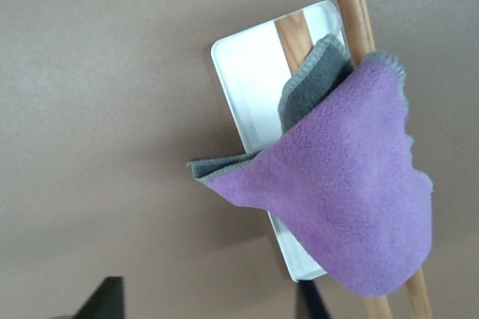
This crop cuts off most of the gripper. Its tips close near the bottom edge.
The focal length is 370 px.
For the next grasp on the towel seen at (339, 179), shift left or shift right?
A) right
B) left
A) right
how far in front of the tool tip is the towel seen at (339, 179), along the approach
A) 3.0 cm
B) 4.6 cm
A) 3.0 cm
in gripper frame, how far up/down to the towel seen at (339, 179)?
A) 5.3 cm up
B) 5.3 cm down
A) 5.3 cm up
